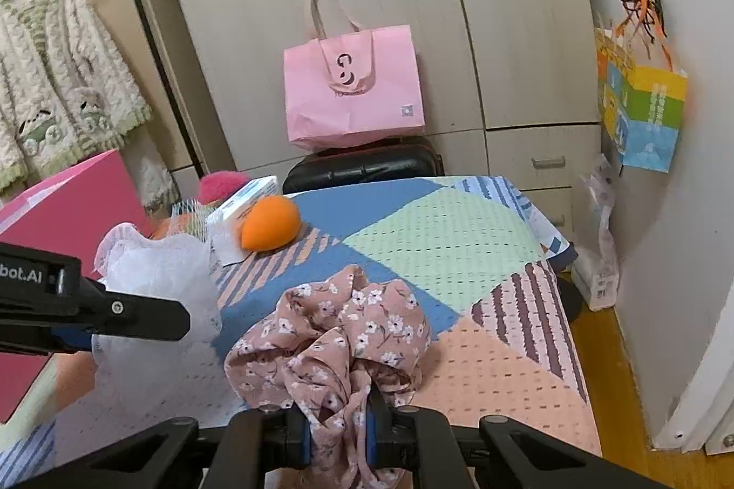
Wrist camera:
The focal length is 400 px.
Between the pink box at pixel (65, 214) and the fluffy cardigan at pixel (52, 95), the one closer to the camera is the pink box.
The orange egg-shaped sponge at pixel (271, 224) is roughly 45 mm across.
